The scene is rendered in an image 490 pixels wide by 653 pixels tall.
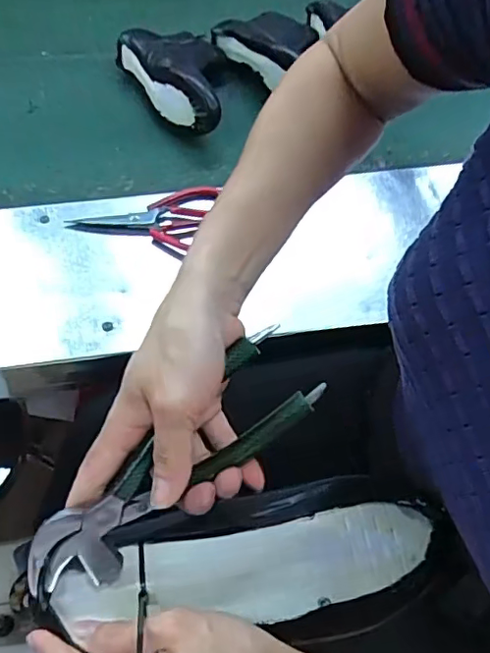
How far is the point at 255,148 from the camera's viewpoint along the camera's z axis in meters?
0.335

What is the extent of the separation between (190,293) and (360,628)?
21.3 cm

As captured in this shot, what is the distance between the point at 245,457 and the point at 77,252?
40.0 centimetres

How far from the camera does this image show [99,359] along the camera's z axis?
21.84 inches

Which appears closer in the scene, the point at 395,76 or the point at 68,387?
the point at 395,76

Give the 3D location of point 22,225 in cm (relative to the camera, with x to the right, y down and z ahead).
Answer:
(-26.4, -12.0, 63.7)

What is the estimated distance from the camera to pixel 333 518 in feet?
1.117

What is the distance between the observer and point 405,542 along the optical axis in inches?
13.53

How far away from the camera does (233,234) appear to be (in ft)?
1.023

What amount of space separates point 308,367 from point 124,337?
195mm

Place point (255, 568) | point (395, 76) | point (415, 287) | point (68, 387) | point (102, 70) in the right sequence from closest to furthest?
point (415, 287) → point (255, 568) → point (395, 76) → point (68, 387) → point (102, 70)

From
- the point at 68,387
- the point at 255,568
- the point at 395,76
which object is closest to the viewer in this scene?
the point at 255,568

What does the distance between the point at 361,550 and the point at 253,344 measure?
0.144 m

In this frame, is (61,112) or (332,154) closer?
(332,154)

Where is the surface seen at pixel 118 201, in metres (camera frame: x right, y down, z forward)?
(-0.154, -0.151, 0.658)

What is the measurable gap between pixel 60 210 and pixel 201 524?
0.465m

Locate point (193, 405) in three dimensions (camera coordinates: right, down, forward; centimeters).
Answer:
(-2.6, 4.0, 27.5)

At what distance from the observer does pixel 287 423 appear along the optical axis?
315mm

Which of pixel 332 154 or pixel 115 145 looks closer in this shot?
pixel 332 154

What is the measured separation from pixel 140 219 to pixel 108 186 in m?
0.114

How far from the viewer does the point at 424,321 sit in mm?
246

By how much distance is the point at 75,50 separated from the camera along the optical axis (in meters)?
0.910

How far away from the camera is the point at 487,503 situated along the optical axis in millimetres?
234
